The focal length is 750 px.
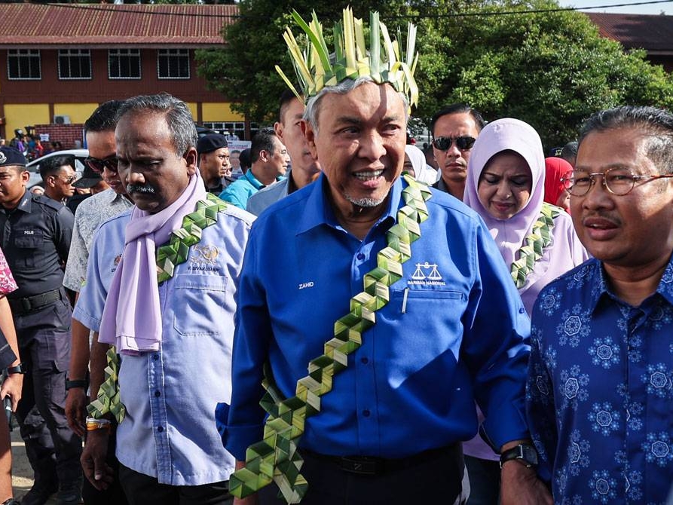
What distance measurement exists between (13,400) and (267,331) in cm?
196

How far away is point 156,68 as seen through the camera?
34065 mm

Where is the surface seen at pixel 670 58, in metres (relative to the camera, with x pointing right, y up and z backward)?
(15.38, 8.94, -34.84)

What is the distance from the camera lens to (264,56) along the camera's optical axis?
21134mm

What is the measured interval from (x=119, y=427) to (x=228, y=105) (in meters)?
32.0

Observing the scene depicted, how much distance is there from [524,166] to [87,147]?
2.41 m

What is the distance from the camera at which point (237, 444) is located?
101 inches

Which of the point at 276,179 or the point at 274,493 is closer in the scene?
the point at 274,493

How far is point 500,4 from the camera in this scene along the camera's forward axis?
2075 cm

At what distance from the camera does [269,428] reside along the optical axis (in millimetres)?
2462

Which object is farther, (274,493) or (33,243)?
(33,243)

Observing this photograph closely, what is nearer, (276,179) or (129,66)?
(276,179)

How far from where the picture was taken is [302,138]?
405cm

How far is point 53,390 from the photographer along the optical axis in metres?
5.62

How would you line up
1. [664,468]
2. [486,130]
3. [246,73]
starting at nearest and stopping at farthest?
[664,468] → [486,130] → [246,73]

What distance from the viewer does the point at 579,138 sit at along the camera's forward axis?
2.30 meters

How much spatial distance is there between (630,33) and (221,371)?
37423 mm

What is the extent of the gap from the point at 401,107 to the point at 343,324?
0.73 metres

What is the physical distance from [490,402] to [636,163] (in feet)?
2.86

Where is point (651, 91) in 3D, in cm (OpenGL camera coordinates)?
(835, 426, -2003)

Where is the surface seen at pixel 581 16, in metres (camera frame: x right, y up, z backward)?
(6.53, 6.28, -20.16)

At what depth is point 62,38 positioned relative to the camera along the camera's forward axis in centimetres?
3268

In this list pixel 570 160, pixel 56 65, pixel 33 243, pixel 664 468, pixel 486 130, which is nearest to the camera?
pixel 664 468
